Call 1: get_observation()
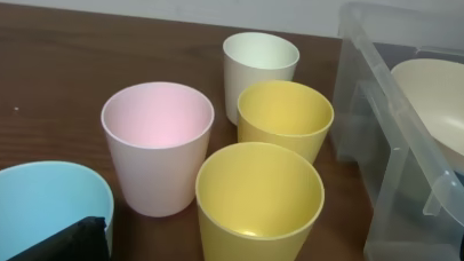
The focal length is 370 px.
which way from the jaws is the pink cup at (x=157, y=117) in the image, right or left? Left
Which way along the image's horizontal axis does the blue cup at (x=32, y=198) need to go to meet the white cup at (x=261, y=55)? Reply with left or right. Right
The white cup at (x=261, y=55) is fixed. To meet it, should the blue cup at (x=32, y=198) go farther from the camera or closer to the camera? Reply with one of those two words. Farther
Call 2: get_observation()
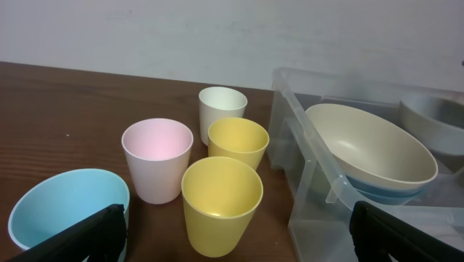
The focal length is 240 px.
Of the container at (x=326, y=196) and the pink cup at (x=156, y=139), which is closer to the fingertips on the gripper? The container
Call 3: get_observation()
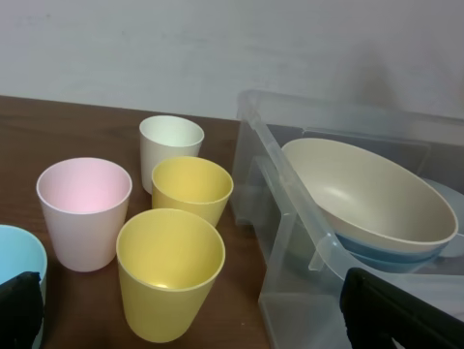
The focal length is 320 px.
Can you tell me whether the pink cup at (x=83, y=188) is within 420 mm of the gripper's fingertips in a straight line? Yep
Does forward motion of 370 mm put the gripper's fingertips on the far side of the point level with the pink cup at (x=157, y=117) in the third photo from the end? Yep
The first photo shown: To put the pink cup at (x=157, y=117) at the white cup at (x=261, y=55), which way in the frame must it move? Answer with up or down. Up
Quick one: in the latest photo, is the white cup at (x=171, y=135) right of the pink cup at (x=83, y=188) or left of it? Right
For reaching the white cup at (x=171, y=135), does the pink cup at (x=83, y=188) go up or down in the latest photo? Up
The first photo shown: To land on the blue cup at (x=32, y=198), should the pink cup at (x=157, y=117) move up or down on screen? Down
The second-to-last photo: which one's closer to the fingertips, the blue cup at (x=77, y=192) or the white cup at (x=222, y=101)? The blue cup
